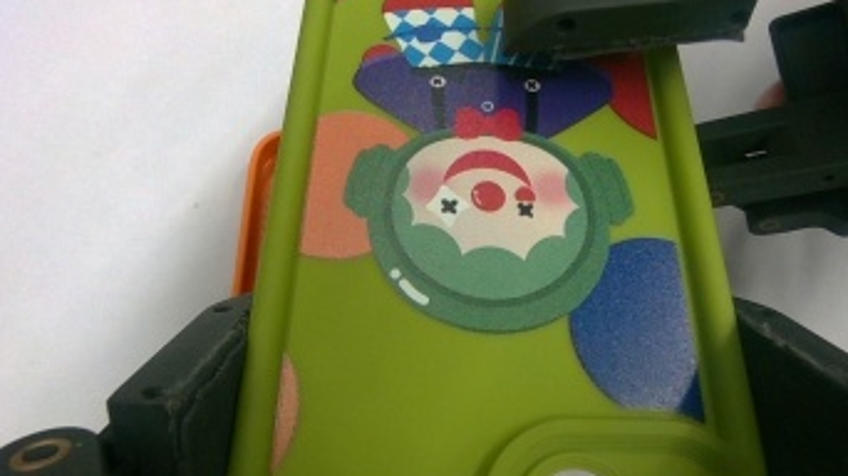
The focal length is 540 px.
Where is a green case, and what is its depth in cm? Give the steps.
Pixel: (497, 432)
Edges: (256, 287), (727, 287)
Size in the image = 727 − 256 = 471 px
True size ≈ 7.1 cm
Depth = focal length × true size / size in the image = 540 × 7.1 / 471 = 8.1 cm
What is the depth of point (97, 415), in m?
0.15
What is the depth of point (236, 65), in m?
0.20
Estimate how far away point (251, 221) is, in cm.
17.0
